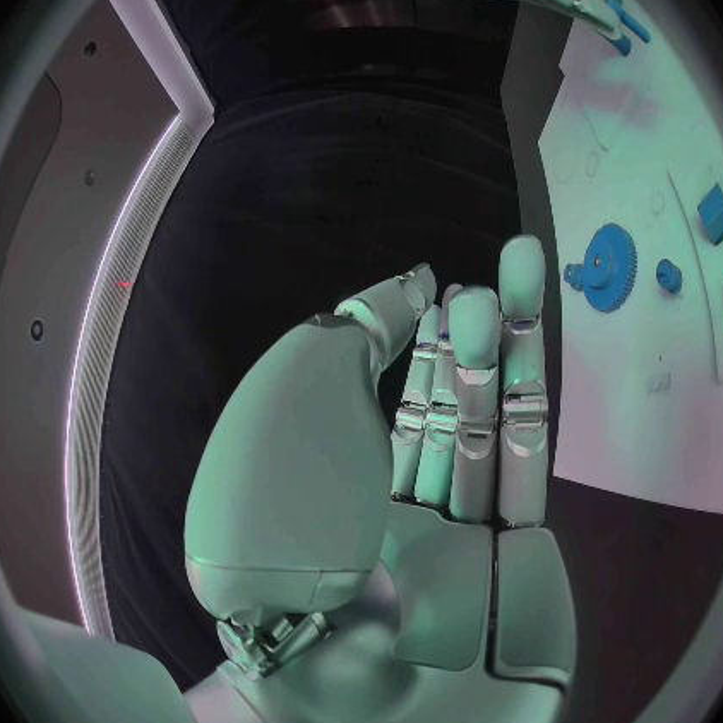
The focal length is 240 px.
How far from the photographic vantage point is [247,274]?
0.703 metres

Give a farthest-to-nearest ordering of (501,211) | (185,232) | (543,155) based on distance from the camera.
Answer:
(185,232), (501,211), (543,155)

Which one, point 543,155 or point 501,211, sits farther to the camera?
point 501,211

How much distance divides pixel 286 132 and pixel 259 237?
1.485 feet

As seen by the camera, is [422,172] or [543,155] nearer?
[543,155]

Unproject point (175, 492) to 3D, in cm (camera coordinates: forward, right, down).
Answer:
(62.0, -67.2, 37.4)

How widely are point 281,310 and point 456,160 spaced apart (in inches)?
28.44

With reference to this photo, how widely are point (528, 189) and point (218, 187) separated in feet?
3.680

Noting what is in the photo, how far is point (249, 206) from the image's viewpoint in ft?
2.457

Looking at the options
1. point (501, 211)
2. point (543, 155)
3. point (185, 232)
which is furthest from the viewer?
point (185, 232)

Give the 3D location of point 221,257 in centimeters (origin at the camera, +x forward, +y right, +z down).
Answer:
(73.5, -51.8, -30.8)

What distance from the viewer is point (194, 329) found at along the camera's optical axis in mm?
711

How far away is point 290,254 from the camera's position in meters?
0.686

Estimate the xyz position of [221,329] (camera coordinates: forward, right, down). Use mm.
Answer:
(691, -468, -86)

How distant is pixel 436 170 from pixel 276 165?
60.7 centimetres

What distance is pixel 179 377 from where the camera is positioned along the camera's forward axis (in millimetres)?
695

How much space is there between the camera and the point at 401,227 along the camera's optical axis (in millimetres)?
644

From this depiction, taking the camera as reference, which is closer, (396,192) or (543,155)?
(543,155)

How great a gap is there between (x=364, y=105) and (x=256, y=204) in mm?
561

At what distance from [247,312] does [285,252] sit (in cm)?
19.5

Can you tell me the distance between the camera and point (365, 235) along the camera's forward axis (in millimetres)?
657

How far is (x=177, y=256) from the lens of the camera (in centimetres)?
78.2

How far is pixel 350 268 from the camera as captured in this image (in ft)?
2.132
